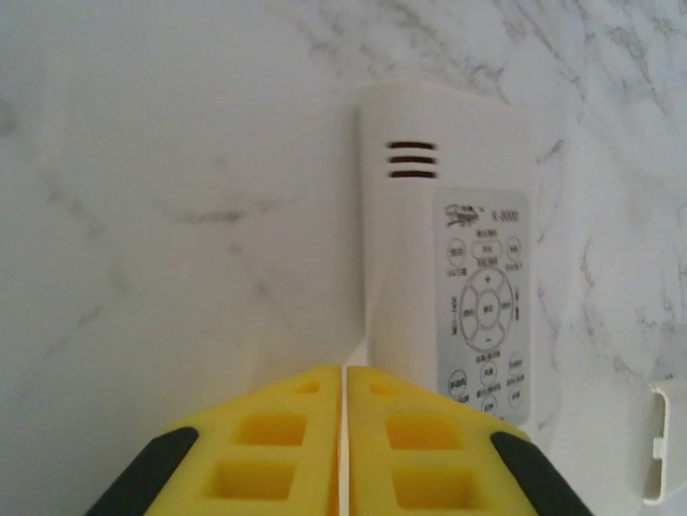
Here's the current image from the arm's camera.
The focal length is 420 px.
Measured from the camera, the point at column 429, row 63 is 4 in away.
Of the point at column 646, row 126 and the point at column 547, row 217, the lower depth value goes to the point at column 547, row 217.
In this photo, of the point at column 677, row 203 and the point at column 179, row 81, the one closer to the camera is the point at column 179, row 81.
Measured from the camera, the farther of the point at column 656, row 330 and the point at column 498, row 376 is the point at column 656, row 330.
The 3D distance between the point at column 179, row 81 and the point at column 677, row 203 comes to 10 in.
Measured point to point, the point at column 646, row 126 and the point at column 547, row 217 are 4 in apart.
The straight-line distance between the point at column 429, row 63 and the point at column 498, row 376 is 3 in.
